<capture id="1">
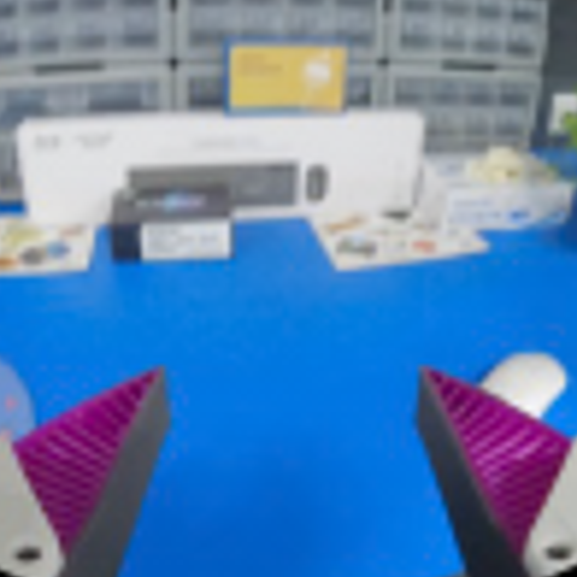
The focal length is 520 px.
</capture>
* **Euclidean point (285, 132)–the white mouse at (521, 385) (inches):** 16.1
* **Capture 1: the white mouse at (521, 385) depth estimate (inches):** 15.0
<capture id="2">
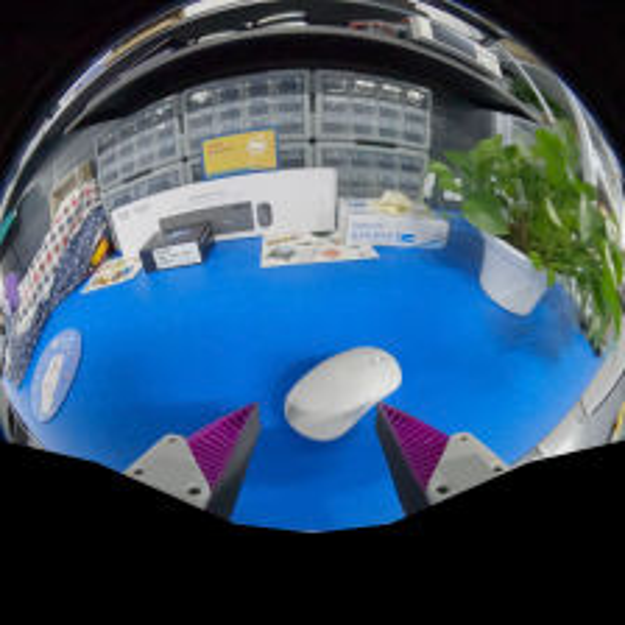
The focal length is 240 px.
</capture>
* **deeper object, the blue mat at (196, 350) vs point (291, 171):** point (291, 171)
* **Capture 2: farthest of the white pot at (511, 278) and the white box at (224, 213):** white box
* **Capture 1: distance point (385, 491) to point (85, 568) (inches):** 11.8
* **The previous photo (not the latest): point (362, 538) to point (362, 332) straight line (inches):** 8.8
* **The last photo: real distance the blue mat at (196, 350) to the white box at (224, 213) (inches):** 12.2
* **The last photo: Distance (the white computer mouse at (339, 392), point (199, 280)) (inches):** 12.1
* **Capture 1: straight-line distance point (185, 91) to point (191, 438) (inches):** 17.6
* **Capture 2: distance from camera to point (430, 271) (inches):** 15.3
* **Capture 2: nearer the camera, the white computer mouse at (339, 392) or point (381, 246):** white computer mouse at (339, 392)
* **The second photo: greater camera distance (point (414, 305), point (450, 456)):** point (414, 305)
